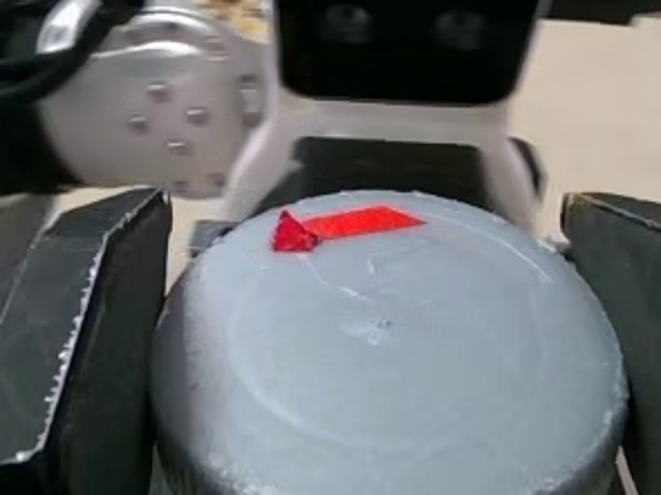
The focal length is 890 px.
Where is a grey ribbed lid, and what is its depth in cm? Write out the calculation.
Location: (382, 388)
Endpoints: (158, 337), (609, 462)
Size in the image = sqrt((609 - 158)^2 + (462 - 337)^2) = 468 px
Real size ≈ 4.3 cm
Depth = focal length * real size / size in the image = 890 * 4.3 / 468 = 8.2 cm
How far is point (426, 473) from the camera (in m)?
0.073
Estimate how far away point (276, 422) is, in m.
0.077
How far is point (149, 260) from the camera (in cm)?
9.0
